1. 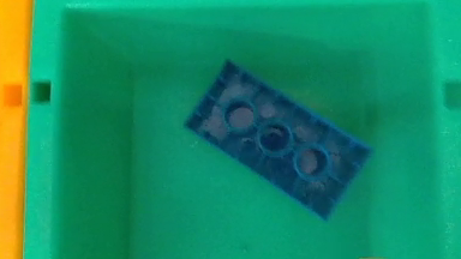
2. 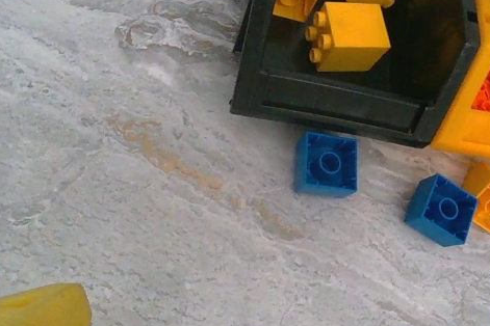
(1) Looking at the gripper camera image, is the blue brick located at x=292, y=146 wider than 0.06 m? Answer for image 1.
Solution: No
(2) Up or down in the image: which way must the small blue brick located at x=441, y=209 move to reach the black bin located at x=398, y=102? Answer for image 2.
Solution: Up
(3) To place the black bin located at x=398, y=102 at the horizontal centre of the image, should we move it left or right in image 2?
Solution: Left
